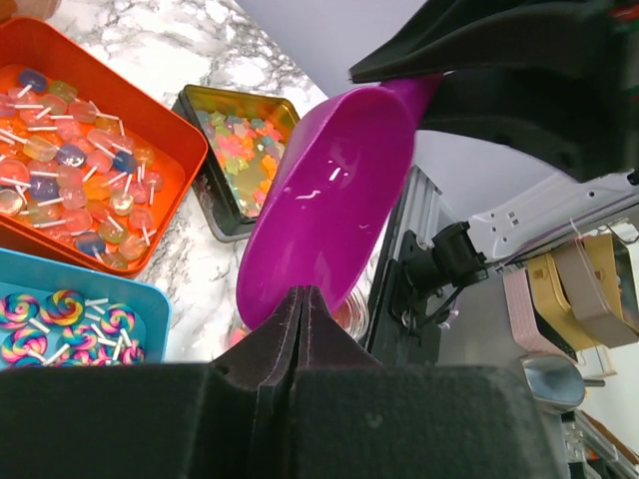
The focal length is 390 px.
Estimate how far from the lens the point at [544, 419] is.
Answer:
28.3 in
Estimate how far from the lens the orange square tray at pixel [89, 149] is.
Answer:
14.3 in
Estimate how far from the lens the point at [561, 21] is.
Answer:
4.8 in
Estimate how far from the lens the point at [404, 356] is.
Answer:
21.5 in
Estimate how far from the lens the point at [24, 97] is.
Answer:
13.5 in
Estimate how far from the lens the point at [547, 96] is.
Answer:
6.5 in
